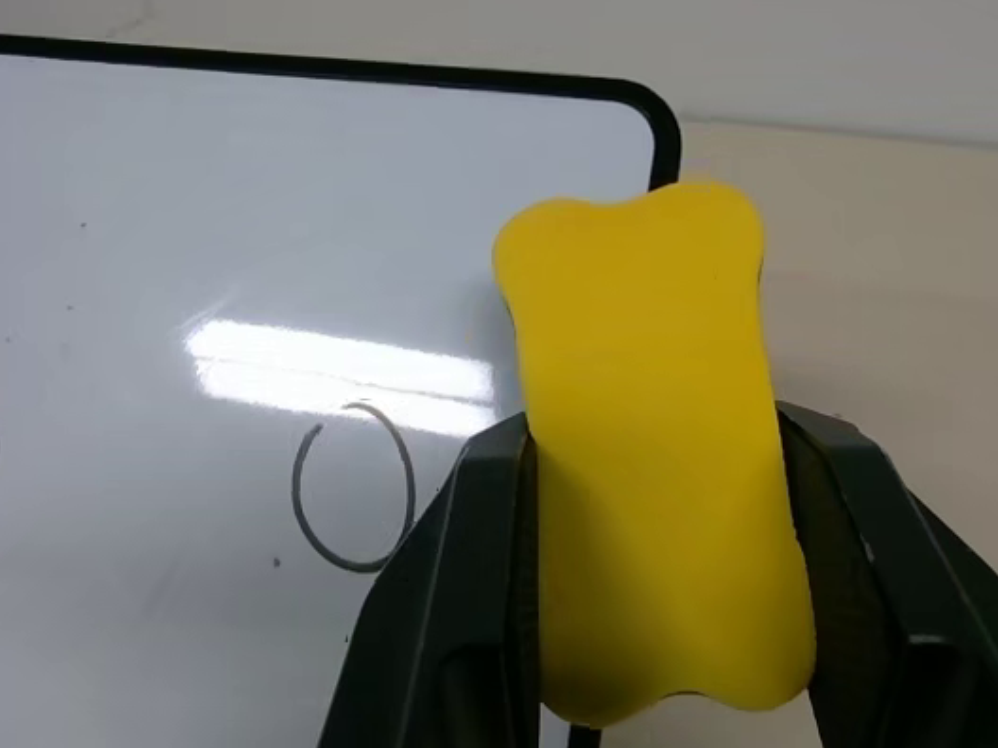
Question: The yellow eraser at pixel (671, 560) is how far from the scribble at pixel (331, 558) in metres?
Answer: 0.074 m

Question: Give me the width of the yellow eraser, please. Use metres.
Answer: 0.028 m

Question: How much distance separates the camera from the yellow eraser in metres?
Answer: 0.084 m

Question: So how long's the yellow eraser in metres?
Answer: 0.062 m

